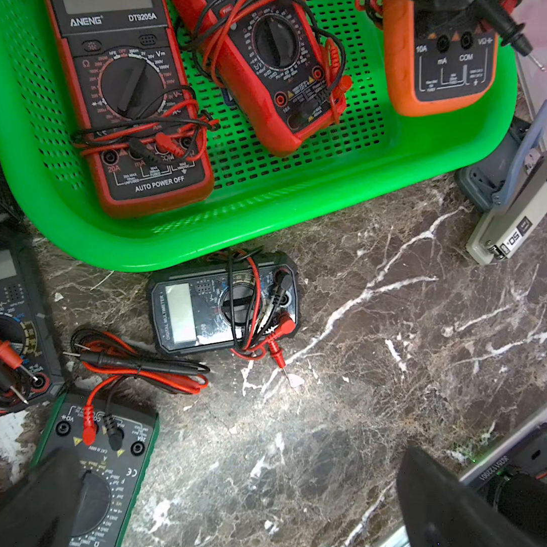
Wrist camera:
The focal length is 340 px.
With the gripper as reference, the small black multimeter seen at 190,290 sits to the left.
To bring the jaws onto the red multimeter seen at 250,20 vertically in the wrist view, the gripper should travel 0.134 meters up.
With respect to the gripper tips, the lateral displacement of the red multimeter seen at 250,20 is 0.010 meters right.
Along the gripper's pointing direction, the small black multimeter seen at 190,290 lies ahead of the fingertips by 0.162 meters.
Depth-wise, along the approach, the red multimeter seen at 250,20 lies in front of the fingers by 0.244 meters.
